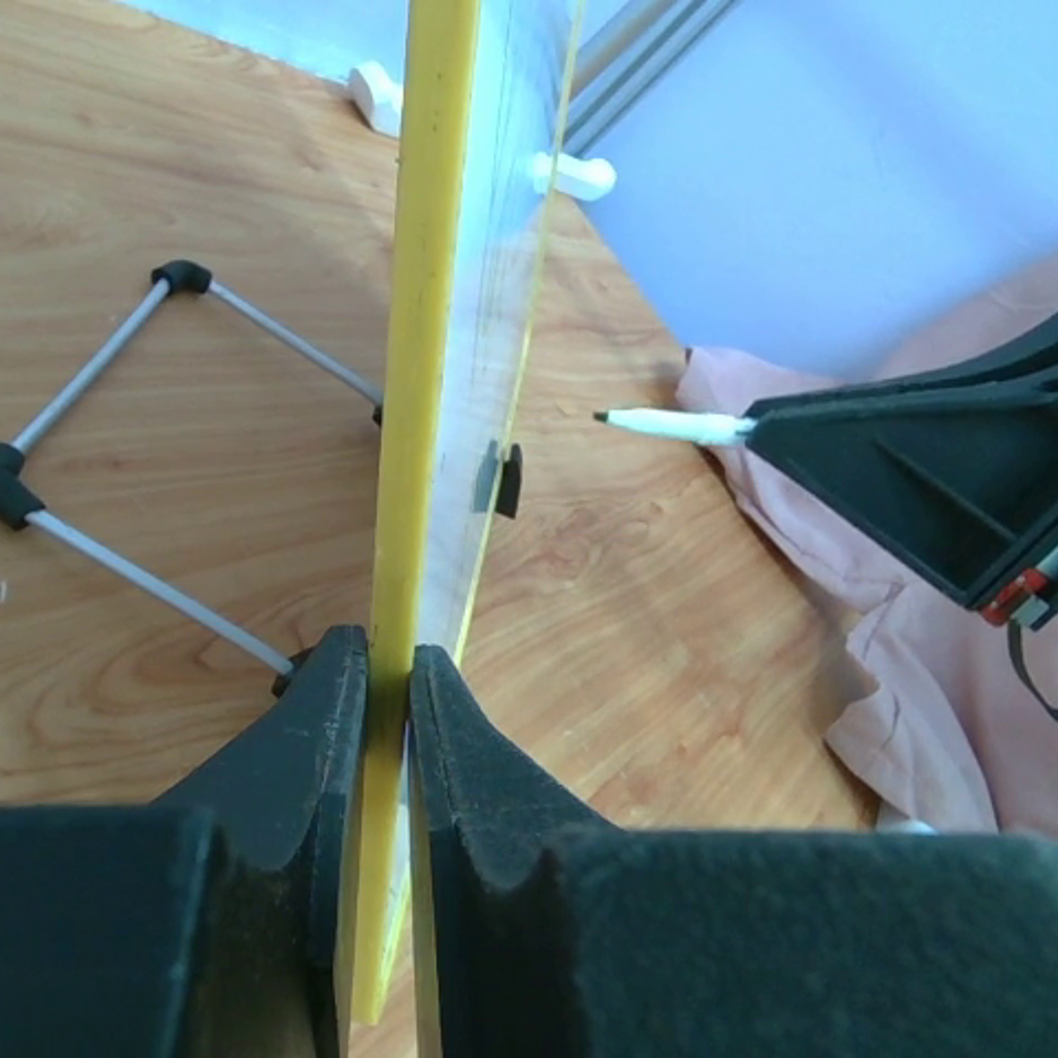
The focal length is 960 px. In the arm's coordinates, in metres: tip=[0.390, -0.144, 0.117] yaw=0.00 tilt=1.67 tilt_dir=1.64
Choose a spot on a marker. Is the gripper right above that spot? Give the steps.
Marker: at (702, 428)
Where the gripper would land: (88, 906)
Offset right in the picture ≈ 0.112 m
Offset up in the picture ≈ 0.145 m
Picture right, in the arm's axes = (cos(yaw), sin(yaw)) = (cos(0.00), sin(0.00)) = (1.000, 0.000)
Picture up, in the arm's axes = (-sin(yaw), cos(yaw)) = (0.000, 1.000)
Move = offset right · picture right + offset up · picture up = 0.112 · (1.000, 0.000) + 0.145 · (0.000, 1.000) = (0.112, 0.145) m
Target = tip + move = (0.390, -0.144) + (0.112, 0.145) = (0.502, 0.001) m
Distance to move = √(0.112² + 0.145²) = 0.183 m
Lined up (within 0.02 m)? 0.183 ≥ 0.02, so no
